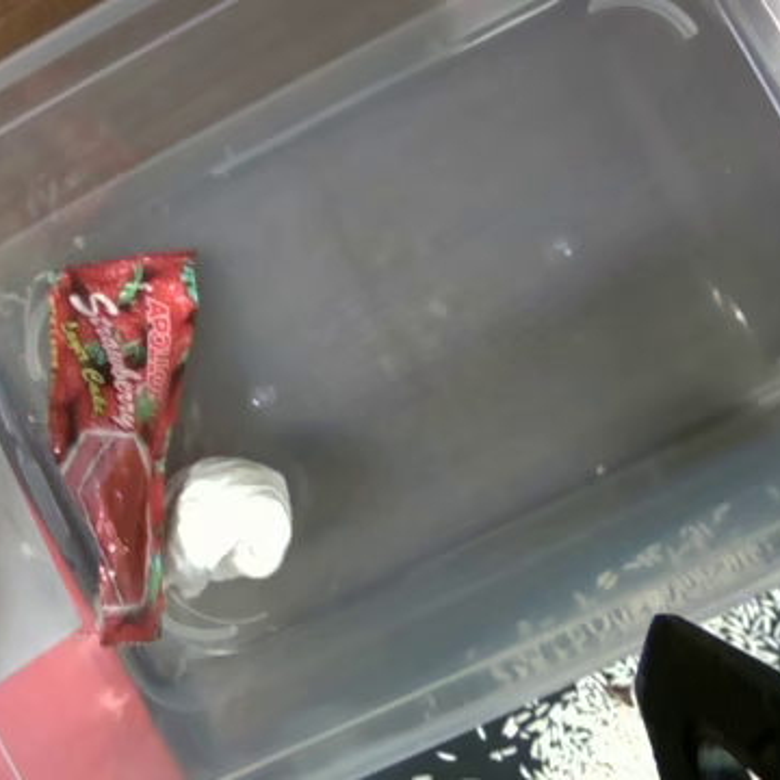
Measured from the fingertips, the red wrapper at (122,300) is 187 millimetres away.
